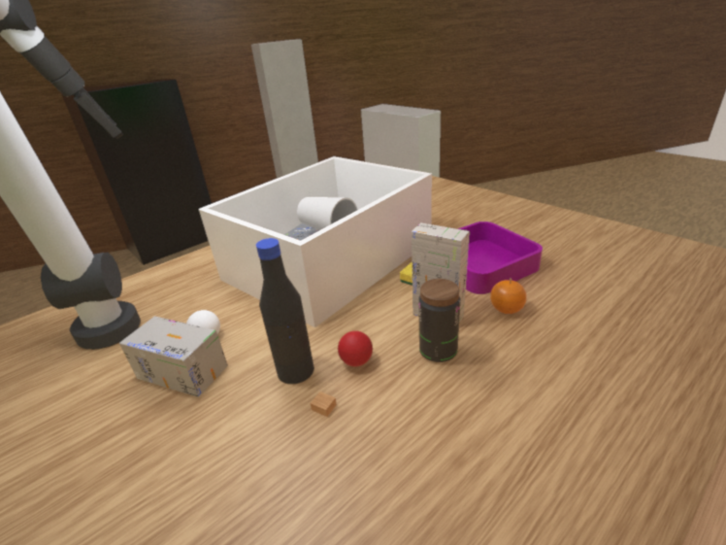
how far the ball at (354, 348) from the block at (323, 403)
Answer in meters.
0.095 meters
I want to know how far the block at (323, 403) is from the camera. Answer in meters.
0.592 meters
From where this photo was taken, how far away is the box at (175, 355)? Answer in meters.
0.613 meters
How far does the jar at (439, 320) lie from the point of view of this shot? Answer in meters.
0.612 meters
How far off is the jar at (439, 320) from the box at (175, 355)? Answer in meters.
0.390 meters
